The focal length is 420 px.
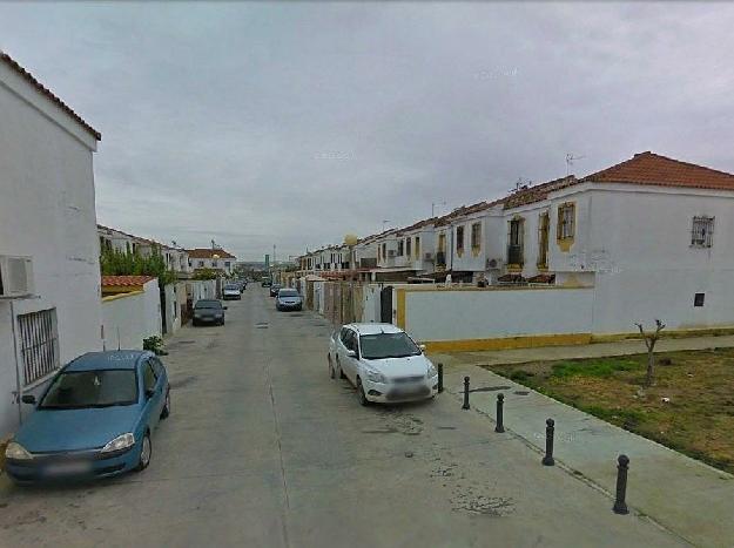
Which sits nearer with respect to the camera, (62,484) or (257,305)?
(62,484)

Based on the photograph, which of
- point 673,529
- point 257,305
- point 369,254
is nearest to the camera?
point 673,529

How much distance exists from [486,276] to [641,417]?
16.7 meters

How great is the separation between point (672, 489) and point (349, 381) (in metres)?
6.48

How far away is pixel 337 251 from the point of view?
216ft

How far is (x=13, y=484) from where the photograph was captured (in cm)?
525

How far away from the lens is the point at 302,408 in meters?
8.27

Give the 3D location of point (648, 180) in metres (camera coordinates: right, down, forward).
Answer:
(10.56, -3.52, 15.55)

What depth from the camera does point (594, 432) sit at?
6.81m

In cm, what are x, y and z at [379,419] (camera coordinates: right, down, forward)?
(24, 267, 762)

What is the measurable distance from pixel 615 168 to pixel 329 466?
15.7 meters

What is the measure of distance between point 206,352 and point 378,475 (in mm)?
10892

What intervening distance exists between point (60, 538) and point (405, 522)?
11.5 feet

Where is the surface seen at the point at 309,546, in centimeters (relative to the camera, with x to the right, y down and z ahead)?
(-56, 263, 401)

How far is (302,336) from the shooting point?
717 inches

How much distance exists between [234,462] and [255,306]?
28720 millimetres

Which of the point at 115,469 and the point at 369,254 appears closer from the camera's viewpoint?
the point at 115,469

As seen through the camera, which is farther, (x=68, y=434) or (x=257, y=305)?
(x=257, y=305)

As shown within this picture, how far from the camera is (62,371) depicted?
246 inches

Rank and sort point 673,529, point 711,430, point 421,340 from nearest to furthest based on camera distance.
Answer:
point 673,529 → point 711,430 → point 421,340

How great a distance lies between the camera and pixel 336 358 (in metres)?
10.4

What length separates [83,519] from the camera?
4.50m

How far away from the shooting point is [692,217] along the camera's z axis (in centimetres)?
1619
